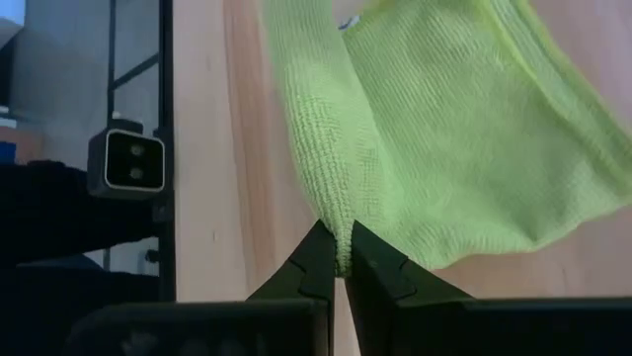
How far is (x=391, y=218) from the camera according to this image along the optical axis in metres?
0.143

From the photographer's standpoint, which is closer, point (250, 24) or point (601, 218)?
point (601, 218)

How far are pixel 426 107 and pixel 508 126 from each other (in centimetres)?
3.6

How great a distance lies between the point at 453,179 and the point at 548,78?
0.187ft

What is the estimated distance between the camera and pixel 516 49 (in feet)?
0.465

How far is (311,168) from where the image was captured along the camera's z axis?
0.349 ft

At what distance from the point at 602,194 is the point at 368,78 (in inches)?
4.35

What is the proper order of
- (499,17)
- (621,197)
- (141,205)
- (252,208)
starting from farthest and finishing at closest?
(141,205) → (252,208) → (499,17) → (621,197)

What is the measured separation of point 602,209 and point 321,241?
0.375 ft

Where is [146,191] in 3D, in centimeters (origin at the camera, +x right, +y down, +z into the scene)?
(-12.4, 1.1, 23.8)

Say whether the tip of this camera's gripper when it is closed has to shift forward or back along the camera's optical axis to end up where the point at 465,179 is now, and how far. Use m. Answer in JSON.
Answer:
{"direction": "forward", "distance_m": 0.037}

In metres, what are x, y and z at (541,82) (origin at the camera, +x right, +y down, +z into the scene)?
(0.097, -0.040, 0.136)

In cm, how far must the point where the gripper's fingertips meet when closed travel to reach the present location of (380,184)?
3.8

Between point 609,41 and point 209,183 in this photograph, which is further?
point 209,183

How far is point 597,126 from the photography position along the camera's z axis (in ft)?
0.411

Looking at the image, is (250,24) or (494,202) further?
(250,24)

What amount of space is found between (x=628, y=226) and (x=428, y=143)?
8.1 centimetres

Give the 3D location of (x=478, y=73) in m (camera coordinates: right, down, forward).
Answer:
(0.076, -0.047, 0.147)

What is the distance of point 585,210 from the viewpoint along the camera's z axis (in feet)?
0.403

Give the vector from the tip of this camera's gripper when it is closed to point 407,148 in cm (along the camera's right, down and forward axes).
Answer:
(3.4, -3.2, 4.6)

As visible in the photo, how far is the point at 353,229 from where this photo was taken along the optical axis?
96mm

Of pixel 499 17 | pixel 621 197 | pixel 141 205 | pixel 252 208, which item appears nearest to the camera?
pixel 621 197

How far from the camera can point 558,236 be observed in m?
0.128

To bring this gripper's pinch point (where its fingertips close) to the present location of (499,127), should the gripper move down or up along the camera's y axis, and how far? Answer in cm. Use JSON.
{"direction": "up", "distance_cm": 4.0}

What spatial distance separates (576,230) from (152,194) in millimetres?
255

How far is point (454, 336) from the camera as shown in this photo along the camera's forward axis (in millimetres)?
40

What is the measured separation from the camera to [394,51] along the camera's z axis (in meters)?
0.165
